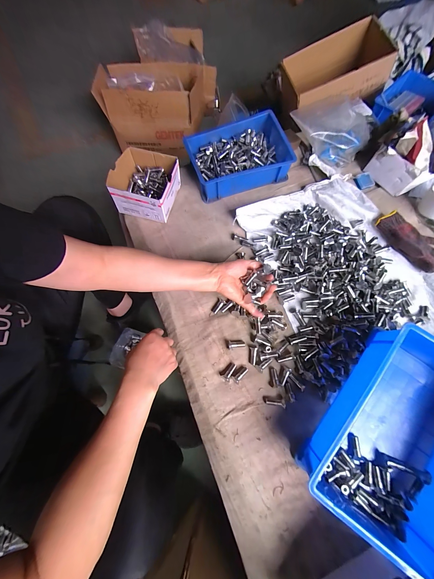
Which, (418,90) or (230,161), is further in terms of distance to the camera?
(418,90)

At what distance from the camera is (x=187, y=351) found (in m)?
0.453

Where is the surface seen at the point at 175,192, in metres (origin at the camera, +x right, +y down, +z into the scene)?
(-0.110, -0.254, 0.580)

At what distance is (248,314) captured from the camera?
47.9 cm

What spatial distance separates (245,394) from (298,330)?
0.573 ft

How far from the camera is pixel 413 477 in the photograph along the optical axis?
37.0 cm

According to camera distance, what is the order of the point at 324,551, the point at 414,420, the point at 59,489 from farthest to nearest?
1. the point at 414,420
2. the point at 324,551
3. the point at 59,489

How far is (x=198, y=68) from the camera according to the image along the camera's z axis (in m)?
1.010

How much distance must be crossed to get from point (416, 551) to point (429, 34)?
5.281ft

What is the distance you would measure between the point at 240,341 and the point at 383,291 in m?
0.332

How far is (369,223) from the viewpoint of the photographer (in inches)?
22.80

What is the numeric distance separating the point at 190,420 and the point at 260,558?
0.300 metres

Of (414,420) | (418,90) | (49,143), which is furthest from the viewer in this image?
(49,143)

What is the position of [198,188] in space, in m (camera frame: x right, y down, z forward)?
(-0.052, -0.284, 0.624)

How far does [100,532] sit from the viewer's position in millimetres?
233

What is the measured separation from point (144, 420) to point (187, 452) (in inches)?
18.94

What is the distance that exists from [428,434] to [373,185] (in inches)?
24.32

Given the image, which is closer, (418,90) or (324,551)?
(324,551)

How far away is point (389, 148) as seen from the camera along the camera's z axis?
57.6 cm

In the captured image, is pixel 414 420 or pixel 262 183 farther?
pixel 262 183

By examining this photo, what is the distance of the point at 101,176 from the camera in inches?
49.37

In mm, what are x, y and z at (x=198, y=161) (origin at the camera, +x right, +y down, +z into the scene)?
(-52, -354, 612)

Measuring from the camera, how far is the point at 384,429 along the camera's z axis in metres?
0.394
